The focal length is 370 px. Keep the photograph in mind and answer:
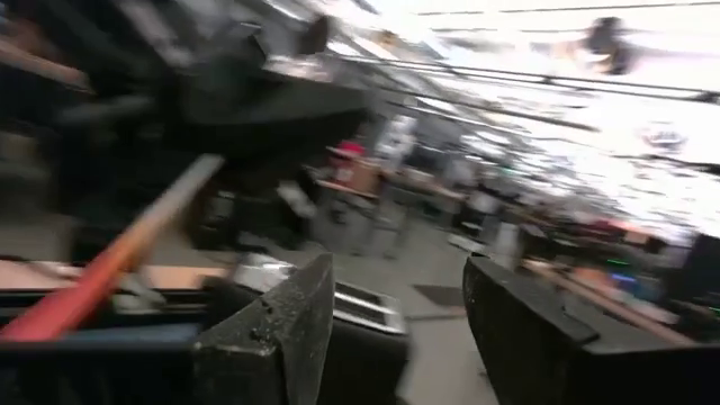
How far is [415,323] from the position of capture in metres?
2.573

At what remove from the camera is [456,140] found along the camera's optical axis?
4.553 m

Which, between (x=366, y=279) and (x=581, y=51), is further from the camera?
(x=581, y=51)

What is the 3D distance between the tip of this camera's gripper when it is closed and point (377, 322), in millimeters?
297

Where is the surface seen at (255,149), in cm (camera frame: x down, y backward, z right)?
(-2.7, -17.7, -5.1)

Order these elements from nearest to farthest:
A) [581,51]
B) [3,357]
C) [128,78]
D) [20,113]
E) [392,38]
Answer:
[3,357]
[128,78]
[20,113]
[581,51]
[392,38]

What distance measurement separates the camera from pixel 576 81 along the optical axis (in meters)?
3.798

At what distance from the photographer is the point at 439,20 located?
391.7 cm

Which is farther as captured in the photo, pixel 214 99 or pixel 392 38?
pixel 392 38

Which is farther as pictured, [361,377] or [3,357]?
[361,377]

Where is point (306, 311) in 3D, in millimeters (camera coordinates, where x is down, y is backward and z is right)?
(21, -72, -11)

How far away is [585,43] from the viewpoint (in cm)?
364.2

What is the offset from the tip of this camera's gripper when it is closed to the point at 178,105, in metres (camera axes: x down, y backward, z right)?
(-0.064, -0.059, -0.096)

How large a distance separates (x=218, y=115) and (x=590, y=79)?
4.492 m

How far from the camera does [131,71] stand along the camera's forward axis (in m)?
0.168

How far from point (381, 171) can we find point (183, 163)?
326.0 centimetres

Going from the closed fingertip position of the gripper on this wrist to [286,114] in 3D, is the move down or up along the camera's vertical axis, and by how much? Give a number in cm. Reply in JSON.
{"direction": "up", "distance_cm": 5.9}

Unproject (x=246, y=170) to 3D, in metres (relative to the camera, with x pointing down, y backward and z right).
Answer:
(-0.017, -0.188, -0.059)

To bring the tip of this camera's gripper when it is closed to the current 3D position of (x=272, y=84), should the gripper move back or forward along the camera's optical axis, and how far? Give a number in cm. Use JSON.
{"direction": "forward", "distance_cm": 6.2}

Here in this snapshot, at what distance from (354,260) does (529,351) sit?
3375 mm

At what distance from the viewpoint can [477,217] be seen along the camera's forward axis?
4.493 metres

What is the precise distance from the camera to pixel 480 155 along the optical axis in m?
4.530

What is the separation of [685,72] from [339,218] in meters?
3.627

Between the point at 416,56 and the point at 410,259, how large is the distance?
235.4cm

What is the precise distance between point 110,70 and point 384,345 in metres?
0.317

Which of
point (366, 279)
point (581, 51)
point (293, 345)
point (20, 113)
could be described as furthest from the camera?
point (581, 51)

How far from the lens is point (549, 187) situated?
442.3 cm
